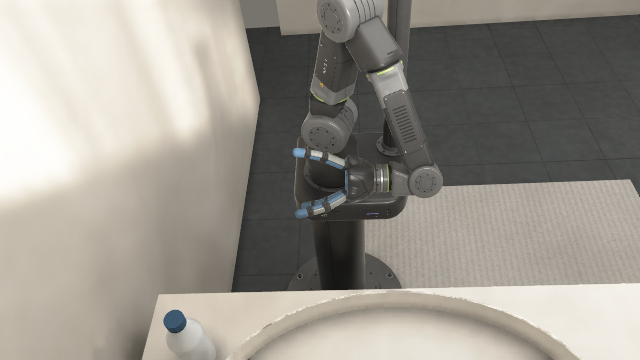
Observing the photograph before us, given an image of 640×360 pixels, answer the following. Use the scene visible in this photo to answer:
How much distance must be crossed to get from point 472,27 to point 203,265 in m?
2.476

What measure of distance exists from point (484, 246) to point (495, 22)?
1833 mm

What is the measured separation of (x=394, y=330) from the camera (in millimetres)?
991

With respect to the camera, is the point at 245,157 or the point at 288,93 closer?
the point at 245,157

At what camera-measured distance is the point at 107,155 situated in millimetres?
1049

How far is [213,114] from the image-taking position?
187.8cm

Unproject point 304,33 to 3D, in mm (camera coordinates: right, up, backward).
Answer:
(-107, 1009, -3313)

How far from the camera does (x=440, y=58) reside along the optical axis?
3.016 meters

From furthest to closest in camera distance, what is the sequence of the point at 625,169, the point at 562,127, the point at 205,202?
the point at 562,127
the point at 625,169
the point at 205,202

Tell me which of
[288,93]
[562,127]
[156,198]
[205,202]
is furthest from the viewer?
[288,93]

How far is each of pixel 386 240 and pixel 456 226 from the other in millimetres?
323

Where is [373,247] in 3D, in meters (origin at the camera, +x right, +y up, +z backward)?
(0.235, -0.297, -2.113)

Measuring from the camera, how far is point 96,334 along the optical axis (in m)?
0.977

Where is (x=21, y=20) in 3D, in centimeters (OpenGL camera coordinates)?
(-48.9, 26.1, -78.7)

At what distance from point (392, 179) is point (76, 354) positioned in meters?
0.693

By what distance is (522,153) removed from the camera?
2.437m

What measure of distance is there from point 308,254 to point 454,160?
2.963ft

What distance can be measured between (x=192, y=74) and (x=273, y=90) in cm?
130.9

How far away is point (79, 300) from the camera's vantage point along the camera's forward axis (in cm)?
92.1

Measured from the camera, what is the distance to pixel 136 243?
117.2 centimetres

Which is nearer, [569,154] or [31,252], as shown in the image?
[31,252]

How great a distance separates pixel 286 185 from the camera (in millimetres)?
2414

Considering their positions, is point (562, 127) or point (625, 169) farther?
point (562, 127)
